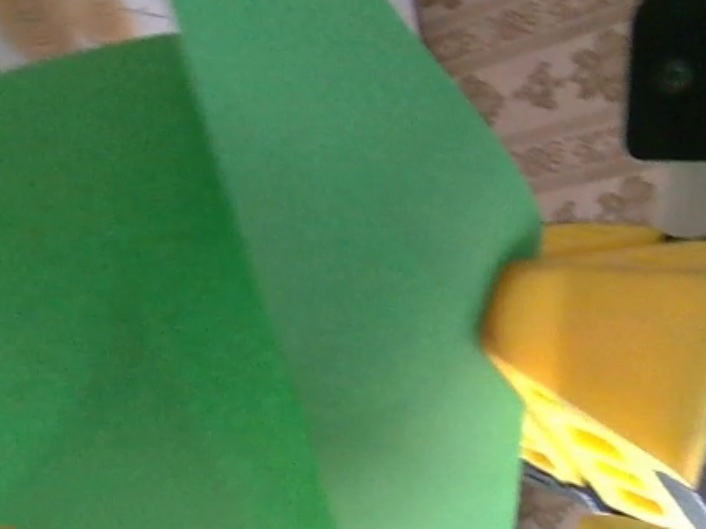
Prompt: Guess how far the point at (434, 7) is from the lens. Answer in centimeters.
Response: Looks like 75.7 cm.

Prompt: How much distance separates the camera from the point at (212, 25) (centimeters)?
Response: The depth is 8.3 cm.

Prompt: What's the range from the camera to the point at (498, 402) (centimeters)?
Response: 11.2 cm, roughly.

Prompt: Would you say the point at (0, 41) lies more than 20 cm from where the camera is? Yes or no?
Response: Yes.

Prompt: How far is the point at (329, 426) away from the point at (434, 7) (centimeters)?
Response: Approximately 73.0 cm.

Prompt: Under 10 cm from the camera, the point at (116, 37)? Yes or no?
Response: No.

